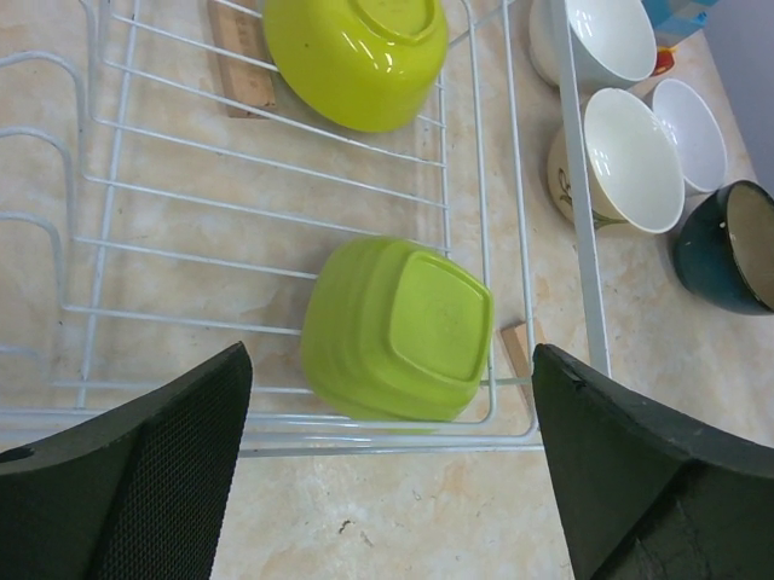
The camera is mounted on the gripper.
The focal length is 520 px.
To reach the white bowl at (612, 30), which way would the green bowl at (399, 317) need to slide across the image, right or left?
right
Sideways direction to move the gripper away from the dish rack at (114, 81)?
right
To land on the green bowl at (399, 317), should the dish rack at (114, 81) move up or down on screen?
down
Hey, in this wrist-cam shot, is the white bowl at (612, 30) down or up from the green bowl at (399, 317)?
up
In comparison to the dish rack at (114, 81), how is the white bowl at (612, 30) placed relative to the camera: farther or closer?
farther
